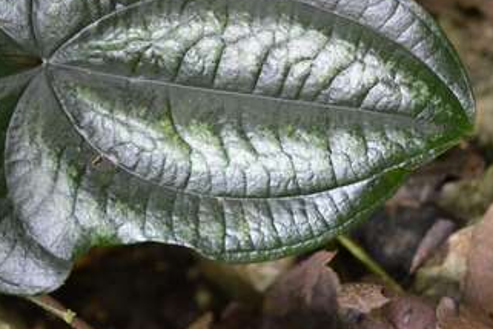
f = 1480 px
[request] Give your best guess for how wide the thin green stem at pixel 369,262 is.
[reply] ~2 mm
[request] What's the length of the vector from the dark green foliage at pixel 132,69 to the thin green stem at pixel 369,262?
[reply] ~72 mm
